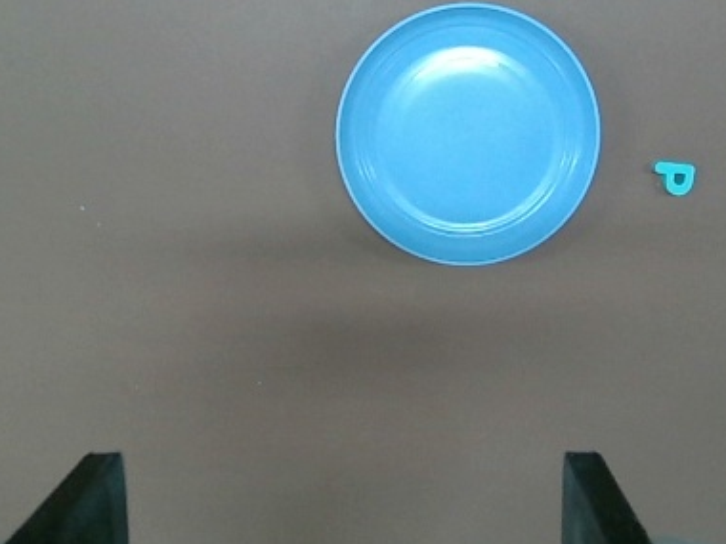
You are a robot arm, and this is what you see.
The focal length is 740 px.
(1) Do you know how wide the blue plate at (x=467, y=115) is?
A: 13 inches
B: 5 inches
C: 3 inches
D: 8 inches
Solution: D: 8 inches
